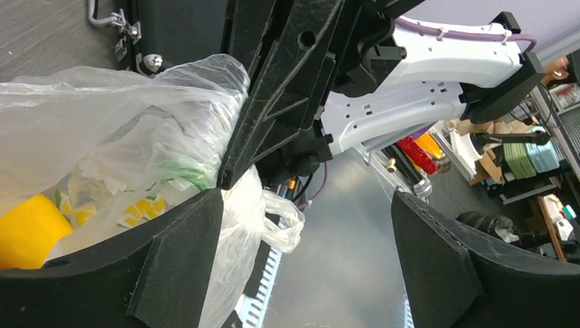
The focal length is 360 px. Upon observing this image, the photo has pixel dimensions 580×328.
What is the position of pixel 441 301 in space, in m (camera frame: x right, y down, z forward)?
(0.040, 0.036, 0.093)

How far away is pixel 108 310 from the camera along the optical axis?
70mm

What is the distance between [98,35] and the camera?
0.49m

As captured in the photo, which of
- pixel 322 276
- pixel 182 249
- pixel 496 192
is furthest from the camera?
pixel 496 192

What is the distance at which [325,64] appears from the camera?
201mm

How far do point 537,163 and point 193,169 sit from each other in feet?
15.64

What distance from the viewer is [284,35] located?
171 millimetres

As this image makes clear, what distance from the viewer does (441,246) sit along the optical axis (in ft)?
0.30

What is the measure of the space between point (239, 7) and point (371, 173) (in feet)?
2.45

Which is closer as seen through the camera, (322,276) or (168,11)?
(168,11)

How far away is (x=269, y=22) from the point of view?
0.17m

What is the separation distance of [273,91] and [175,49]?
34.7 cm

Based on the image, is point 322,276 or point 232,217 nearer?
point 232,217

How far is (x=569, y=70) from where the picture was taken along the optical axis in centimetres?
75.7

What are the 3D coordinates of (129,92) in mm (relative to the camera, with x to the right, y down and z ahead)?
(-68, -31, 156)

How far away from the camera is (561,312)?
0.05 m

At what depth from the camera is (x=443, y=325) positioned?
0.09 meters

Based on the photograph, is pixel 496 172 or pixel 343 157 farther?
pixel 496 172

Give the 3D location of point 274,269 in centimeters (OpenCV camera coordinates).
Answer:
(-2.2, 15.6, 53.7)

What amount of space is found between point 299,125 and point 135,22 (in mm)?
348

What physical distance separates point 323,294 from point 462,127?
1.07 m

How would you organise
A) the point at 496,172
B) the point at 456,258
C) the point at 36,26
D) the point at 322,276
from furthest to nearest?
the point at 496,172 → the point at 322,276 → the point at 36,26 → the point at 456,258

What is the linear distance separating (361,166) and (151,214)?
72.0 centimetres
